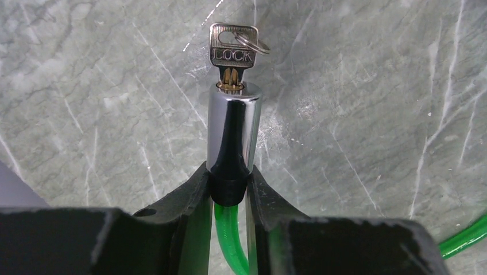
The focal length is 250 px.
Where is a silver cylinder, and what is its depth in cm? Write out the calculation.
Position in the image: (234, 110)
Edge pixels: (231, 180), (235, 91)
Span in the image = sqrt((235 - 231)**2 + (180 - 91)**2) = 89 px
True span ~ 3.9 cm
Distance = focal length * true span / span in the image = 250 * 3.9 / 89 = 11.0 cm
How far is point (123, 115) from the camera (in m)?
0.197
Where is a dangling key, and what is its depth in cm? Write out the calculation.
Position in the image: (232, 57)
Edge pixels: (227, 90), (235, 25)
Span in the image = sqrt((235 - 227)**2 + (90 - 25)**2) = 65 px
True span ~ 2.6 cm
Distance = focal length * true span / span in the image = 250 * 2.6 / 65 = 10.0 cm
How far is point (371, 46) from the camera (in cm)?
16.3
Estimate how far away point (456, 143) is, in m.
0.192
